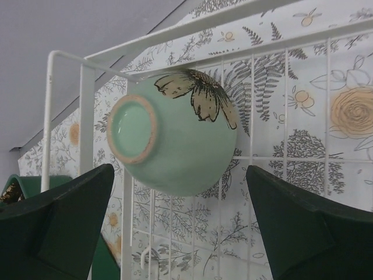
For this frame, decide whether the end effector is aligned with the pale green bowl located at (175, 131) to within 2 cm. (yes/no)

Yes.

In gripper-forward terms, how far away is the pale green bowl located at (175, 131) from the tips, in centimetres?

2.7

